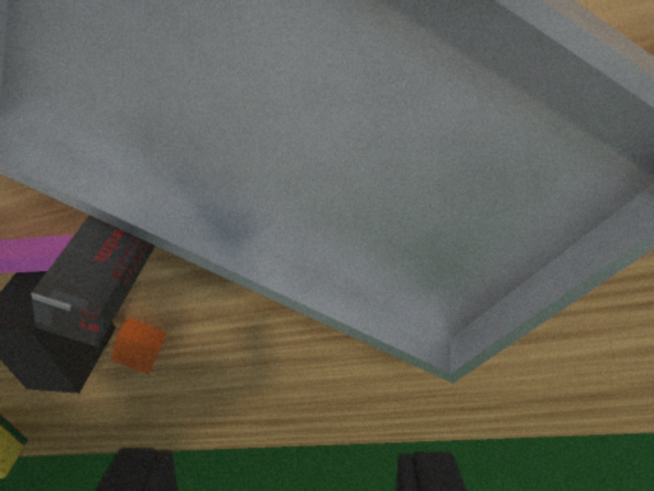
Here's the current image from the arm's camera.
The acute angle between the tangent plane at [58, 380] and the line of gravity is 90°.
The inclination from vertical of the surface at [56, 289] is 0°.
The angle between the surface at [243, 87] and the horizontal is 0°.
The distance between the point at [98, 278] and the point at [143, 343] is 0.12 metres.
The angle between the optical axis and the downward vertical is 44°.
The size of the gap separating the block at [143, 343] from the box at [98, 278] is 0.09 metres.
